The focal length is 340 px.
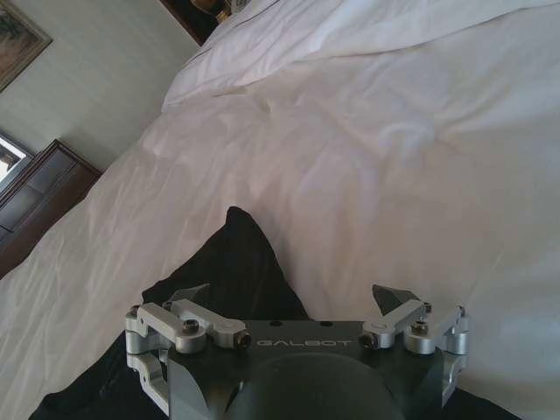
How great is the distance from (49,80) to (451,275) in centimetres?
355.3

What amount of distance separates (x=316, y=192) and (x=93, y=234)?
711mm

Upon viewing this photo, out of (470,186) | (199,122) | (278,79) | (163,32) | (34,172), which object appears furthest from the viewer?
(163,32)

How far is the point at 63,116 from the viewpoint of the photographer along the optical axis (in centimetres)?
298.4

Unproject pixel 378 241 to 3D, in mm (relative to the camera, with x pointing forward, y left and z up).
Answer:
(258, -77, -22)

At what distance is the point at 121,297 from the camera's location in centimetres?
48.9

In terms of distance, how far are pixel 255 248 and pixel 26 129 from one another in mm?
3368

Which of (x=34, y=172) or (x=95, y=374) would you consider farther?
(x=34, y=172)

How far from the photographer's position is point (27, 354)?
22.88 inches

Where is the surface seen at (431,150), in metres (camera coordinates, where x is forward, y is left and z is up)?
(0.284, -0.130, 0.052)

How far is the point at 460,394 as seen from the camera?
0.529 ft

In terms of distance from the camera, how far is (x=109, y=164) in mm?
3232

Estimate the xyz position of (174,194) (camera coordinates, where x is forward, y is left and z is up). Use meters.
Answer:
(0.630, 0.186, 0.034)

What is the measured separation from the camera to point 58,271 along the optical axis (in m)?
0.81

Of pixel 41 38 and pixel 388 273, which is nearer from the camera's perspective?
pixel 388 273

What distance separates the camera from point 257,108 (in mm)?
638

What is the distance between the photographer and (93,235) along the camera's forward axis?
843 millimetres

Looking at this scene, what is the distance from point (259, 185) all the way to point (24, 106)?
3294 millimetres

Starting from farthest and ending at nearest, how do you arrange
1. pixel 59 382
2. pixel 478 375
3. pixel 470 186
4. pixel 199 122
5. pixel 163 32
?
1. pixel 163 32
2. pixel 199 122
3. pixel 59 382
4. pixel 470 186
5. pixel 478 375

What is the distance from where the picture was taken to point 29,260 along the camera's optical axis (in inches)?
48.91

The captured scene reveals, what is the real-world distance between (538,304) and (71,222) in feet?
4.24

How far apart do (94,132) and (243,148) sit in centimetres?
310.3

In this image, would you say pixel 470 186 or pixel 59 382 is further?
pixel 59 382
